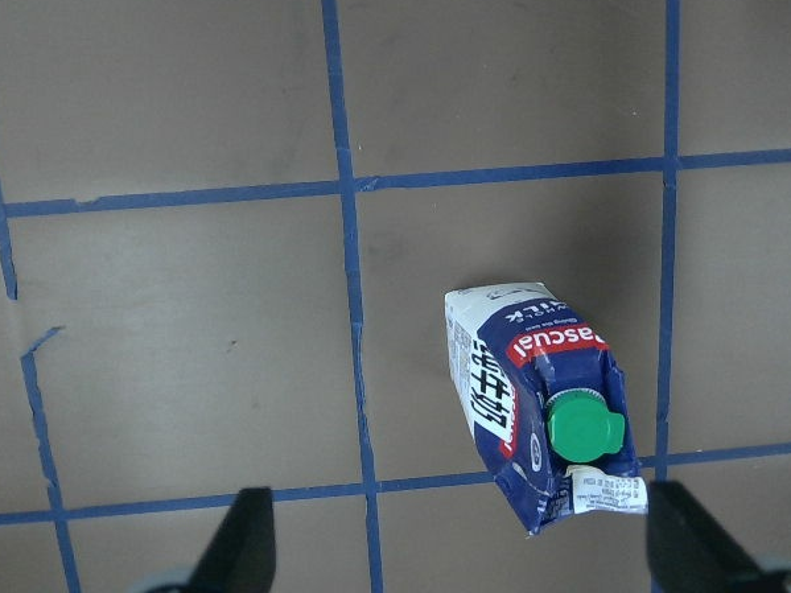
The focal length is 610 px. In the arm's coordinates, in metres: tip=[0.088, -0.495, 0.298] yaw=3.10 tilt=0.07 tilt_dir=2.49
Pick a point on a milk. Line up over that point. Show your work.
Milk: pixel (540, 394)
Going straight down, the gripper lands at: (404, 293)
Gap right in the image ≈ 0.055 m
Gap up in the image ≈ -0.017 m
Image right, in the arm's axes = (cos(yaw), sin(yaw)) = (cos(3.10), sin(3.10)) = (-0.999, 0.042)
Image up, in the arm's axes = (-sin(yaw), cos(yaw)) = (-0.042, -0.999)
Move = gap right × image right + gap up × image up = 0.055 × (-0.999, 0.042) + (-0.017) × (-0.042, -0.999) = (-0.054, 0.019) m
Target = tip + move = (0.088, -0.495) + (-0.054, 0.019) = (0.034, -0.476) m
Distance to move = √((-0.054)² + 0.019²) = 0.057 m
Lined up already (within 0.02 m)? 0.057 ≥ 0.02, so no
